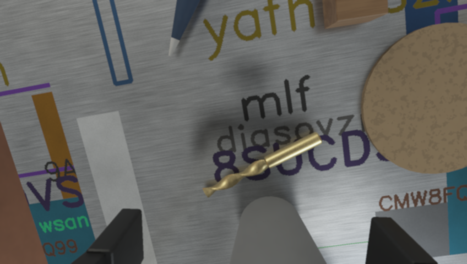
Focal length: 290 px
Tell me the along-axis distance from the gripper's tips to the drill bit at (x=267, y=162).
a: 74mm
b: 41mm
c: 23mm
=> a
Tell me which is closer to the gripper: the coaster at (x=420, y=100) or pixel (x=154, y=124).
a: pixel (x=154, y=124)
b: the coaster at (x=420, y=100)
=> a
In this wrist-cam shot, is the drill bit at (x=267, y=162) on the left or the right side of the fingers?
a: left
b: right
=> b
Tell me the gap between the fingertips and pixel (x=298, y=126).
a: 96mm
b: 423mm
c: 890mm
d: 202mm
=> a
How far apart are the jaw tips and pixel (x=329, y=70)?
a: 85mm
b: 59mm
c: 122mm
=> c
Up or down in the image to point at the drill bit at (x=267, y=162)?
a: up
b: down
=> a
